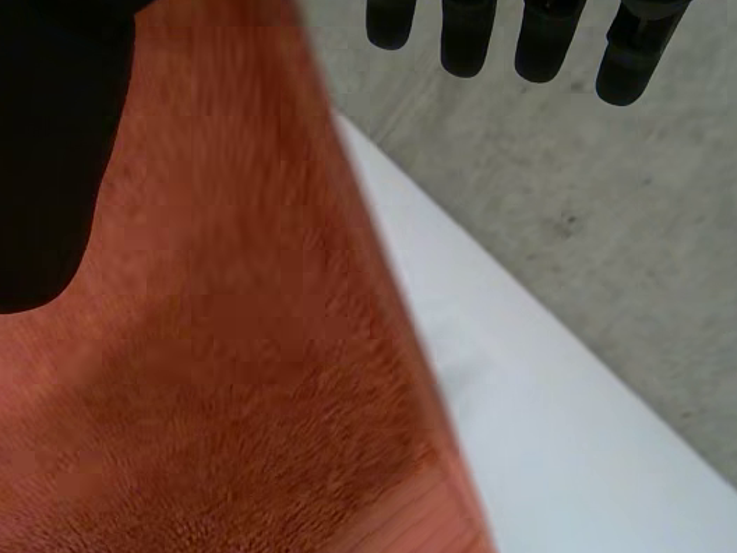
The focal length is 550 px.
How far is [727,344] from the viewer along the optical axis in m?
0.456

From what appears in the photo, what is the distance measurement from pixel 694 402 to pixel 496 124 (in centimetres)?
30.7

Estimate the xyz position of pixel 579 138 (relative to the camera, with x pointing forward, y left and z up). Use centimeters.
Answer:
(49.2, -19.0, 12.4)

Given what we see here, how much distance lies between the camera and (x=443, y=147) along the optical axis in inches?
22.30

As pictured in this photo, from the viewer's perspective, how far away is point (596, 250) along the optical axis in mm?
499

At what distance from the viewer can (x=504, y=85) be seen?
0.523m

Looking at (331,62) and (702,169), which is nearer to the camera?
(702,169)

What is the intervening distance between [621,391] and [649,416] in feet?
0.105

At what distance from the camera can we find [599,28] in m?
0.470

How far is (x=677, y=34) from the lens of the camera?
0.440m

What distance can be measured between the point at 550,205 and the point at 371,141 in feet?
0.695

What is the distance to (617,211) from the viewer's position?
1.589 ft

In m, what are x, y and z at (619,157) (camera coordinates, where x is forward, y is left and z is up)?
(0.477, -0.218, 0.104)

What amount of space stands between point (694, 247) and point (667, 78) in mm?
141

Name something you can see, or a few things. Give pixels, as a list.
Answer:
- towel (203, 426)

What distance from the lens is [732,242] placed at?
1.453 feet

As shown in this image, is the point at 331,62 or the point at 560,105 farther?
the point at 331,62
